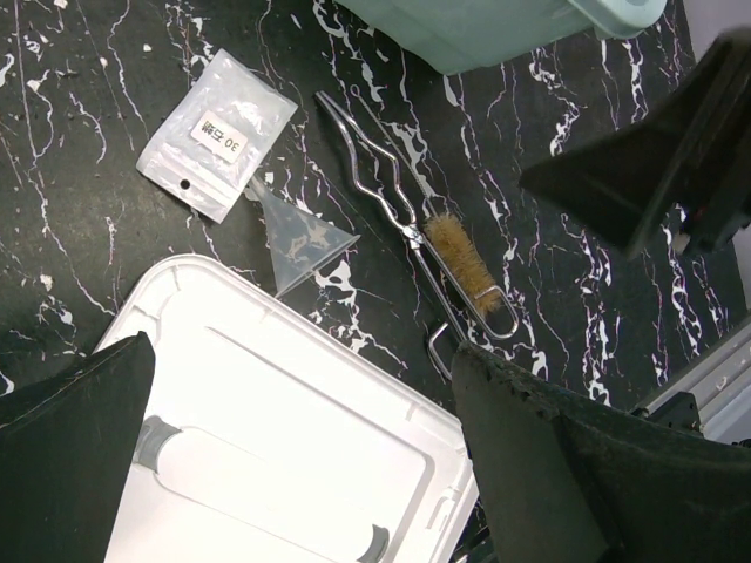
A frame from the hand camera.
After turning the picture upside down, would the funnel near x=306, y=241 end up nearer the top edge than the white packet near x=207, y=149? Yes
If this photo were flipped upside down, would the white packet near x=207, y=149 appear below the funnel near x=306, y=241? Yes
